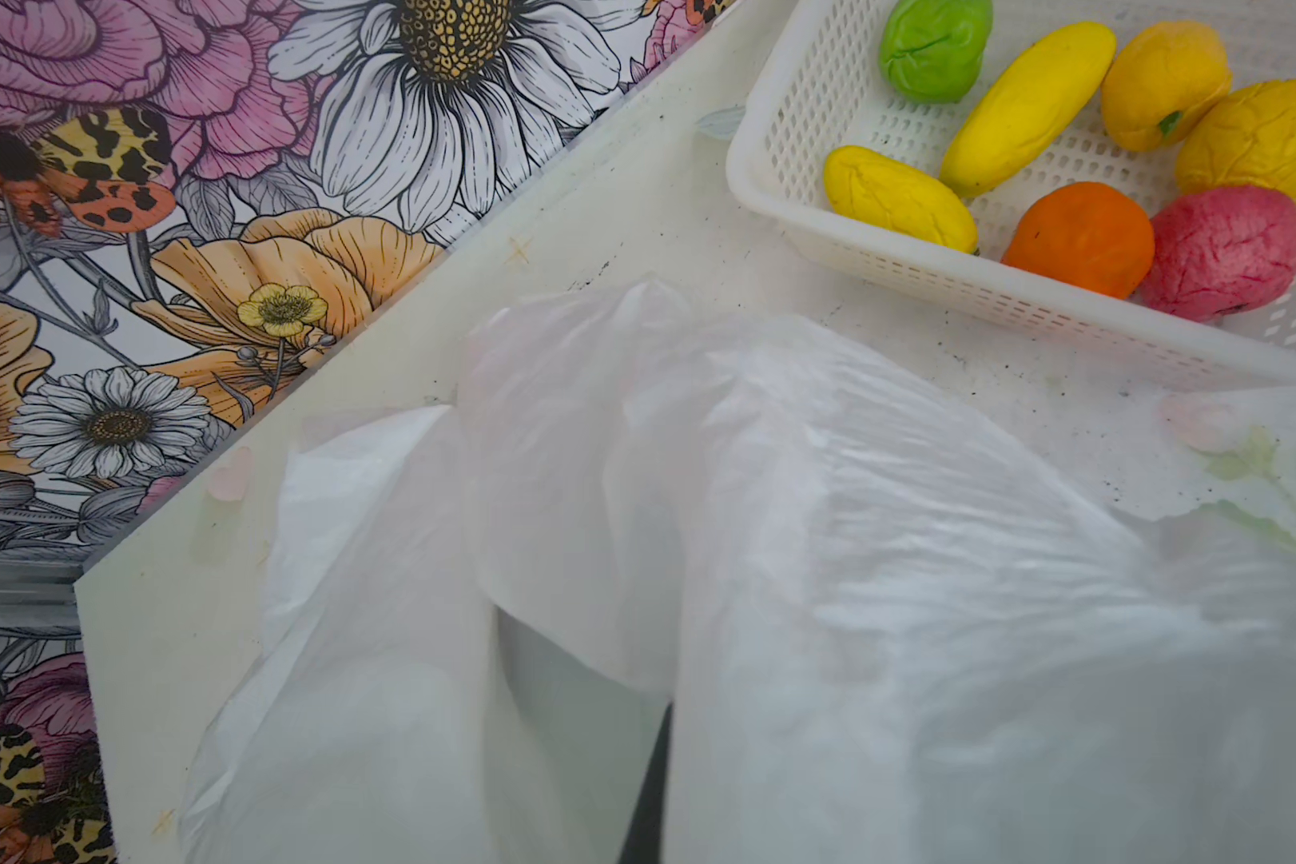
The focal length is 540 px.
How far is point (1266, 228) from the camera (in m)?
0.280
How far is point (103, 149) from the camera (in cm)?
35.0
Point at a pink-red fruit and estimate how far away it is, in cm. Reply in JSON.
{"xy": [1226, 250], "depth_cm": 28.3}
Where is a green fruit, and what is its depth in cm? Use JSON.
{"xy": [934, 42], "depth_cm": 37.1}
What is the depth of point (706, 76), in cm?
49.5
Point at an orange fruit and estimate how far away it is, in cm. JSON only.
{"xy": [1078, 238], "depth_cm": 29.9}
